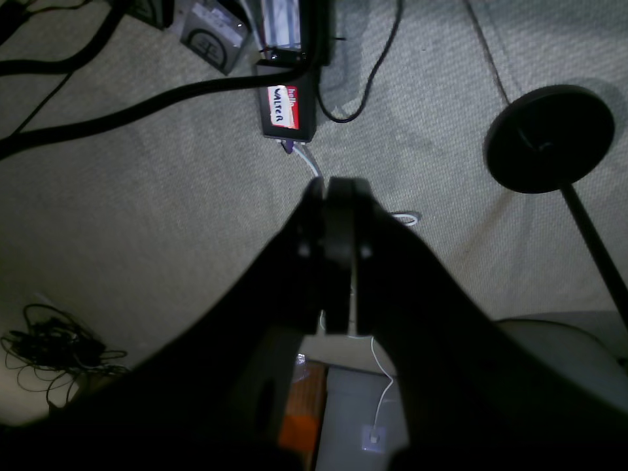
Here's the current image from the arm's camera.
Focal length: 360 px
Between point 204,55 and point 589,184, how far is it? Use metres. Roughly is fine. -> Best guess: 0.75 m.
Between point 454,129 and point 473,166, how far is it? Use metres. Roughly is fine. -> Best guess: 0.09 m.
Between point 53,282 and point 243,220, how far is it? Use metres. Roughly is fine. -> Best guess: 0.90 m.
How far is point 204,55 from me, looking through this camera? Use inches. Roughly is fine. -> Around 25 in.
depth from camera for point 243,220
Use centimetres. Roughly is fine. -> I'd estimate 93 cm.
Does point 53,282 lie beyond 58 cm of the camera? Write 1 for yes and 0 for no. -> 1
